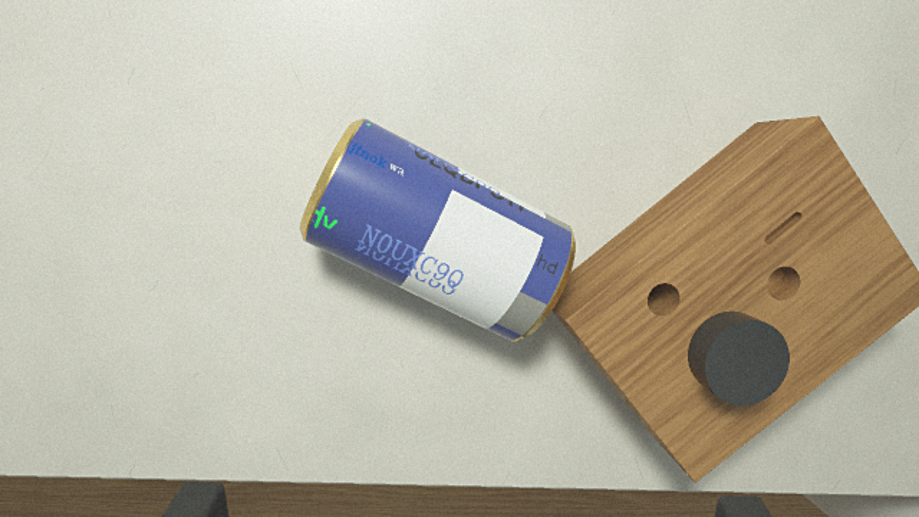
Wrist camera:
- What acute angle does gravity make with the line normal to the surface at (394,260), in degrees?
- Around 35 deg
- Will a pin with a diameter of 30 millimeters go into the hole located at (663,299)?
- No
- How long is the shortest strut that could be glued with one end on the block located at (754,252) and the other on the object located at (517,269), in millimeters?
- Around 11 millimeters
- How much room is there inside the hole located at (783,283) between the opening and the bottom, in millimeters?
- Around 14 millimeters
